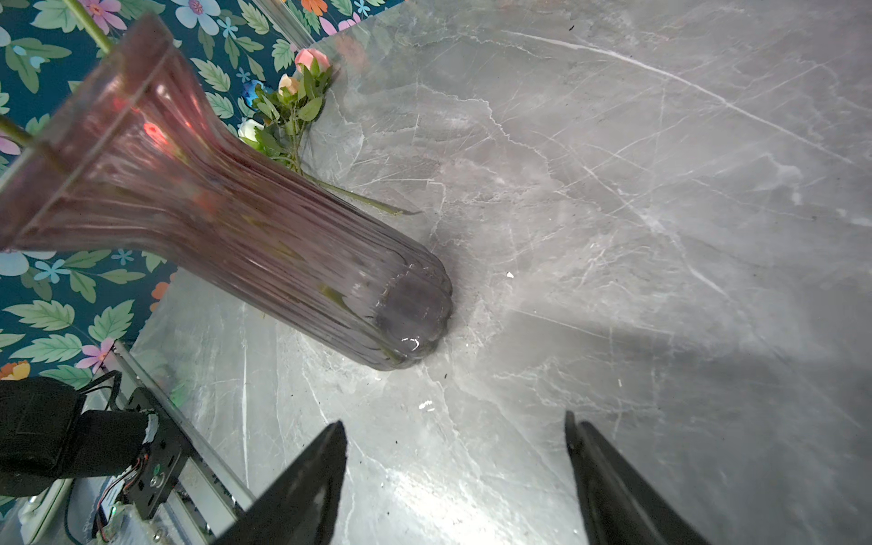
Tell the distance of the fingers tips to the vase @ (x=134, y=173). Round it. 13 centimeters
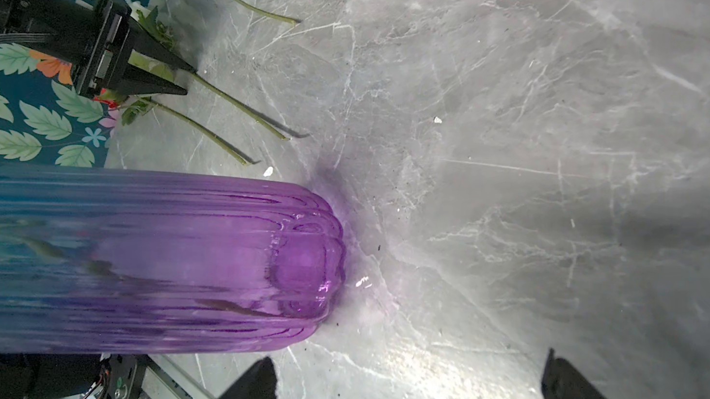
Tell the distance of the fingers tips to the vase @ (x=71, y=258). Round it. 16 centimeters
